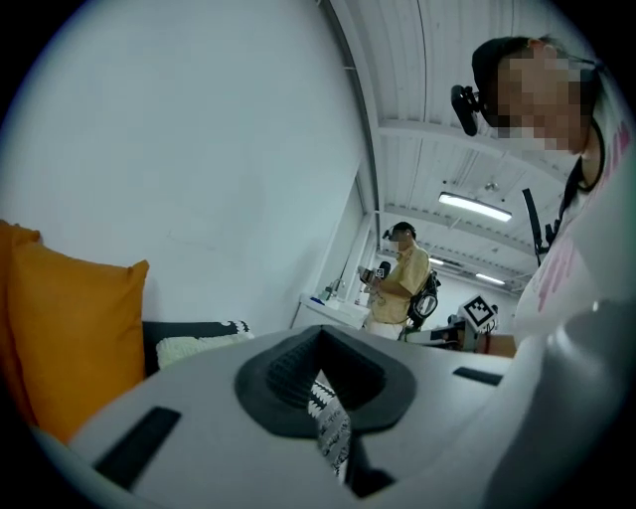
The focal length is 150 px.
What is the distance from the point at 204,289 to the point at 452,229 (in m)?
3.715

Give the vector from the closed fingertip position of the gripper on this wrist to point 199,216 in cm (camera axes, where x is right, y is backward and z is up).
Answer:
(-40.5, -30.5, 17.7)

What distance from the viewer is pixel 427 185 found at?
6.499ft

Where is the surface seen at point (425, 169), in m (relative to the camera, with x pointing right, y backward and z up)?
(1.546, -1.722, 1.208)

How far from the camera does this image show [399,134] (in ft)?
4.100

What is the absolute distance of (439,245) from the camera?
142.74 inches

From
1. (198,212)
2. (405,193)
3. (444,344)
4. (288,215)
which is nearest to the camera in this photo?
(444,344)

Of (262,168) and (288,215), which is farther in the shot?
(288,215)

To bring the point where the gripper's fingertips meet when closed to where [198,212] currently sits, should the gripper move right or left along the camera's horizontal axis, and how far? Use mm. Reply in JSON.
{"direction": "left", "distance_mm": 404}

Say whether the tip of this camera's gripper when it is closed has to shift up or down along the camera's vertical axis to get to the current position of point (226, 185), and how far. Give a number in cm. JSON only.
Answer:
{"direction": "up", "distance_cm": 30.0}

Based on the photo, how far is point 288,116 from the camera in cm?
58.6

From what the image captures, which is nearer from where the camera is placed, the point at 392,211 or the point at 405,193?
the point at 405,193

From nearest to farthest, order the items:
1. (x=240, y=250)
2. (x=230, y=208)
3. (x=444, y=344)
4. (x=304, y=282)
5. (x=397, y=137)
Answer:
1. (x=444, y=344)
2. (x=230, y=208)
3. (x=240, y=250)
4. (x=304, y=282)
5. (x=397, y=137)

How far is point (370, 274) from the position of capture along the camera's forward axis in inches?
42.57

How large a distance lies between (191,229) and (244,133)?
1.334ft

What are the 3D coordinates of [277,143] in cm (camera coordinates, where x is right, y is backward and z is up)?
(-19.1, -59.9, 51.5)

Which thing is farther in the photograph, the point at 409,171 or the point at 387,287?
the point at 409,171

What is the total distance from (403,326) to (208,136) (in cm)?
147.9

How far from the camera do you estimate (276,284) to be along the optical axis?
866mm

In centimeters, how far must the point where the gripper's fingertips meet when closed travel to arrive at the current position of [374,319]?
108.8

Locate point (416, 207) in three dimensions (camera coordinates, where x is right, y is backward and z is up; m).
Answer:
(1.987, -2.644, 0.929)

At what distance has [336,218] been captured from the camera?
1387 mm

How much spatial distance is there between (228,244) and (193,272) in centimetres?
17.0

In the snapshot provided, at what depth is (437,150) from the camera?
1347 millimetres

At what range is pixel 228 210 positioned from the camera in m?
0.503

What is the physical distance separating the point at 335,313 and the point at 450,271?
5.390 metres

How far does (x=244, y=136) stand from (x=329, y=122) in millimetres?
741
